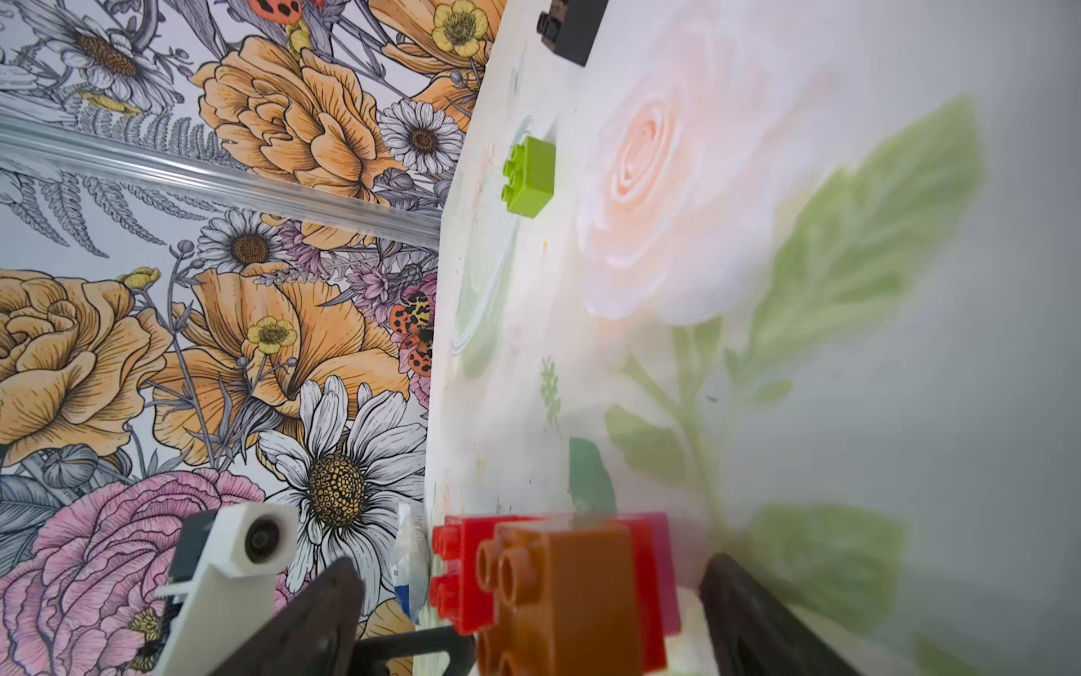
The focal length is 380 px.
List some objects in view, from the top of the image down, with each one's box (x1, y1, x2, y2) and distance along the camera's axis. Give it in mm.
- green toy brick: [501, 136, 556, 218]; 227 mm
- white camera: [155, 502, 297, 676]; 179 mm

